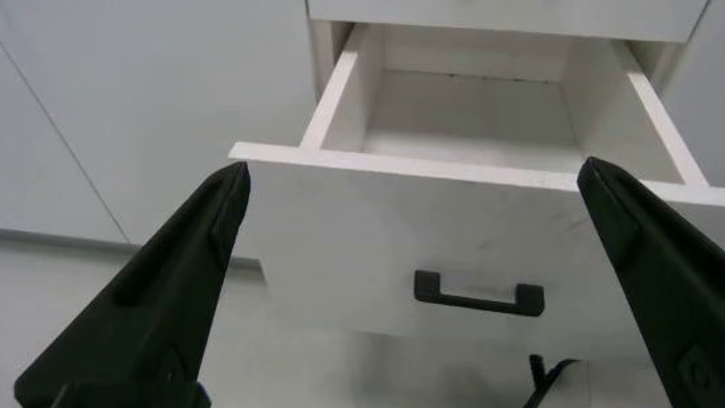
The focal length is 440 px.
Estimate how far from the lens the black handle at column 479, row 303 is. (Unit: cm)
Looks like 33.7 cm.
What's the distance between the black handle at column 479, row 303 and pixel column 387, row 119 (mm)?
They're about 343 mm apart.
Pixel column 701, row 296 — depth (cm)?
7.9 cm, roughly.
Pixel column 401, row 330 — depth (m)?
0.418 m from the camera.
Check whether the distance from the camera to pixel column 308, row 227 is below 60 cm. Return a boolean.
True
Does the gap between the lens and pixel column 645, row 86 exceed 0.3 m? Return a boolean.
True
